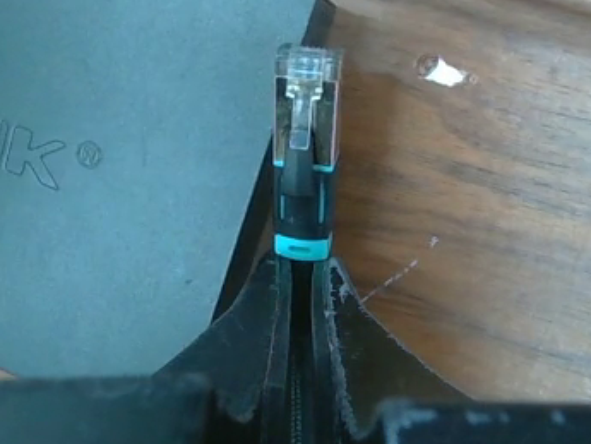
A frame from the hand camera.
From the camera, how far is the surface at (14, 115)? Answer: 14.0 cm.
Okay, the surface at (155, 348) versus the plug at (309, 107): which one's closer to the camera? Answer: The plug at (309, 107).
The surface at (394, 192) is how far from the camera? Answer: 15.3 cm.
